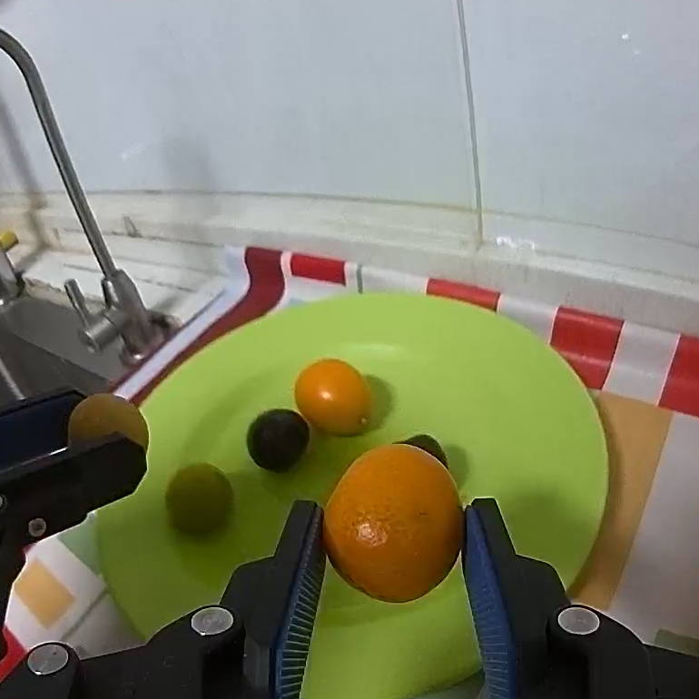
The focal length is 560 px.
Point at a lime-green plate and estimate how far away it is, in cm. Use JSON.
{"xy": [528, 392], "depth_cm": 24.1}
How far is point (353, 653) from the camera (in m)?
0.166
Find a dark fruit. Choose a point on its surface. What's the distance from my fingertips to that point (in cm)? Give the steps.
Where the fingertips would meet: at (398, 518), depth ≈ 12.9 cm
Dark fruit: at (279, 438), depth ≈ 23.1 cm
Ahead = object depth − fingertip depth = 23.1 − 12.9 = 10.2 cm
Right of the fingertips ≈ -5.0 cm
Down from the fingertips ≈ -0.6 cm
Distance = √(ahead² + right² + down²) = √(10.2² + (-5.0)² + (-0.6)²) = 11.4 cm
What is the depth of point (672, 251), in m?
0.243
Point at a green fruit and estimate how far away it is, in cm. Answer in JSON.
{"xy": [199, 498], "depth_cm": 21.2}
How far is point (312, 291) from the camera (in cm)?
34.7
